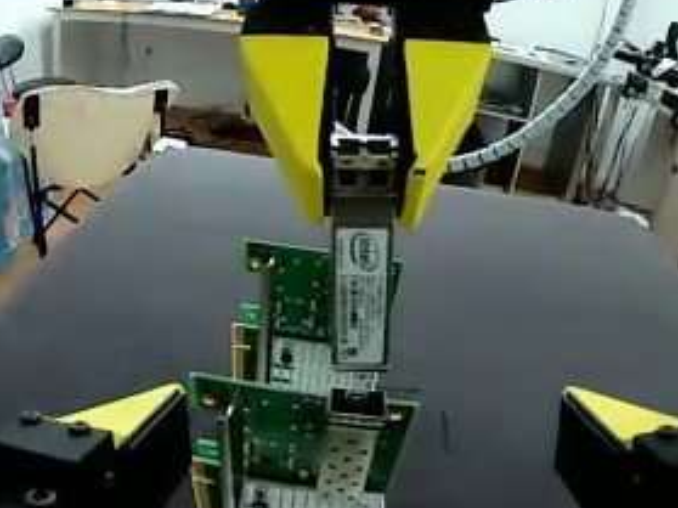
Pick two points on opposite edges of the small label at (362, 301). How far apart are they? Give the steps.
True size ≈ 3.7 cm
Endpoints: (362, 229), (362, 365)
Apparent size = 365 - 229 = 136 px
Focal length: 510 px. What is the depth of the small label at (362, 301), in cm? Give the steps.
Depth = focal length · true size / apparent size = 510 · 3.7 / 136 = 13.9 cm
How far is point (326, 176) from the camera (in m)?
0.132
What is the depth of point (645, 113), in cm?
221.9
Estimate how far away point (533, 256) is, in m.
0.538
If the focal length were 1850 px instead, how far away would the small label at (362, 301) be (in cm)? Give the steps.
Depth = focal length · true size / apparent size = 1850 · 3.7 / 136 = 50.3 cm
